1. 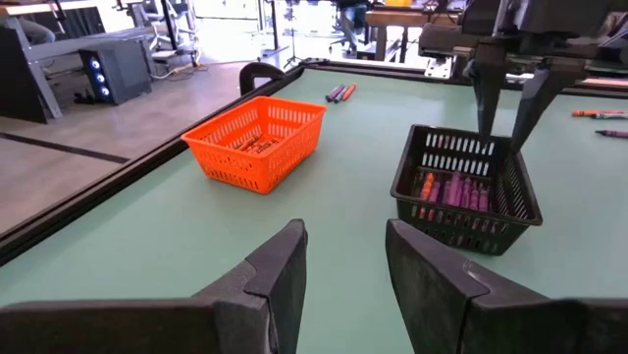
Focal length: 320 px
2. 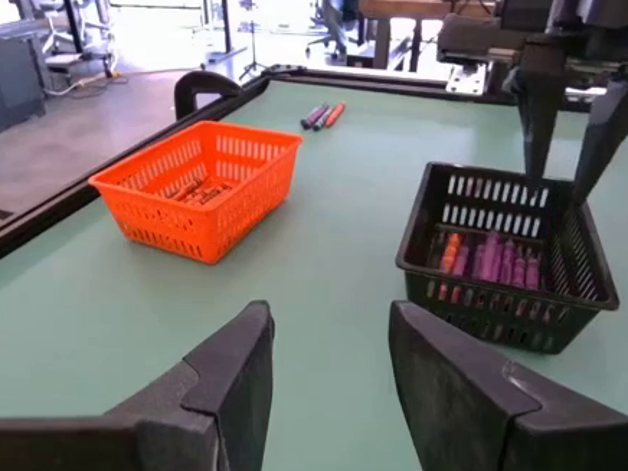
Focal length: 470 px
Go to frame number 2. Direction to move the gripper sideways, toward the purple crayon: right.
